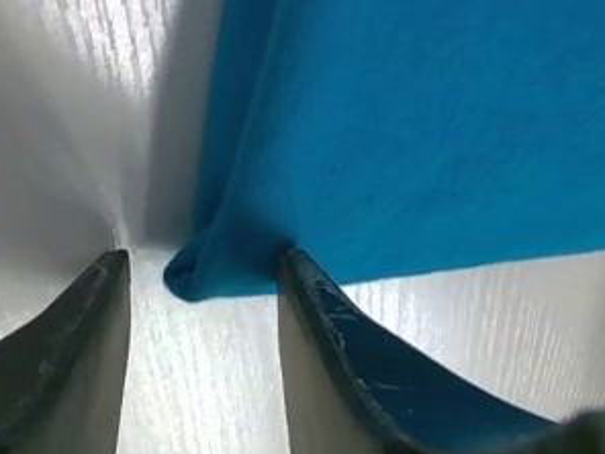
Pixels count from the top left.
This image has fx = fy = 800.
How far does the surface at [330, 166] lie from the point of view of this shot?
150 mm
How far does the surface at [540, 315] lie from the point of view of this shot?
251 mm
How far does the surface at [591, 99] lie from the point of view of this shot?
183 mm
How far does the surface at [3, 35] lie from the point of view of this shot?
111 mm
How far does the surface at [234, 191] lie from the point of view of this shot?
143 mm
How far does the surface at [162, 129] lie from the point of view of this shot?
136 mm
